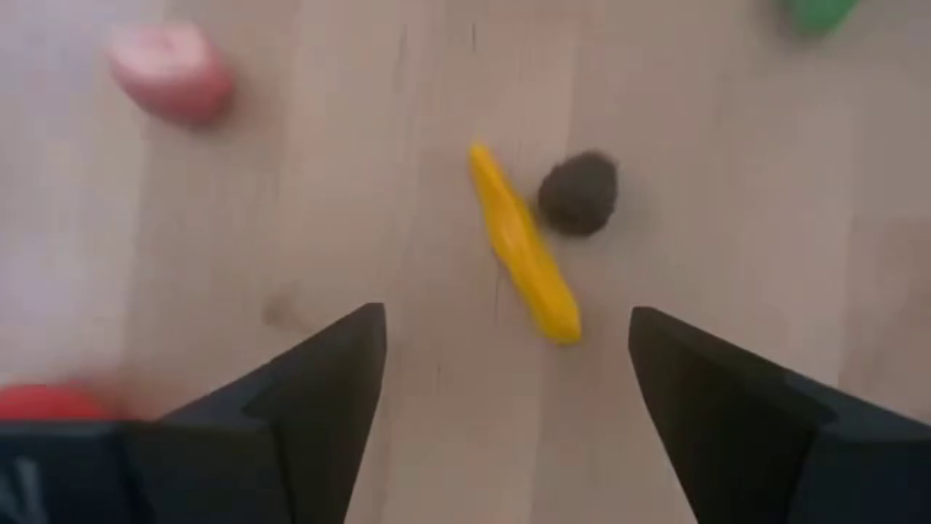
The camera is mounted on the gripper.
| remaining gripper advance to the dark ball | 0.038 m |
| the dark ball side-to-side offset relative to the gripper | Right: 0.022 m |
| Aim at the dark ball image vertical direction | Up |
